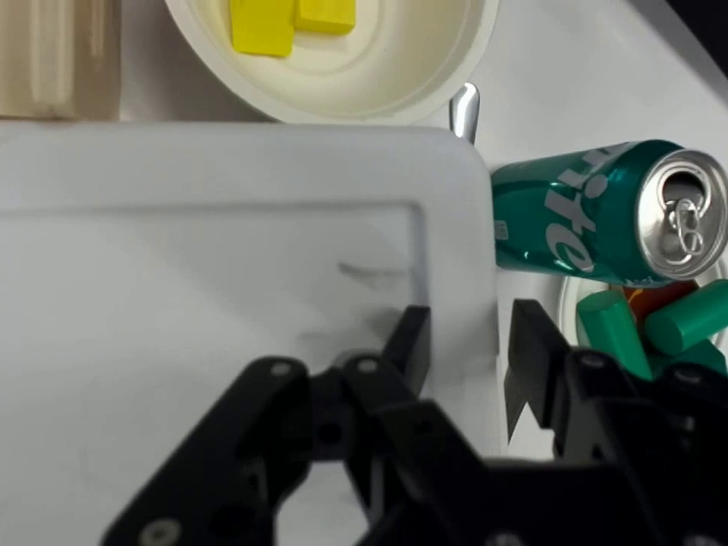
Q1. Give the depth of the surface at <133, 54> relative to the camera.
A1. 26 cm

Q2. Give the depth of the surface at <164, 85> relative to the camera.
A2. 27 cm

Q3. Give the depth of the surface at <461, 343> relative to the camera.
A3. 17 cm

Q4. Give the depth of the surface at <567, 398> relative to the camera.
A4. 12 cm

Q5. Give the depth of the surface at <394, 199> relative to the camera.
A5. 16 cm

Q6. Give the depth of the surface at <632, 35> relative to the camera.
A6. 36 cm

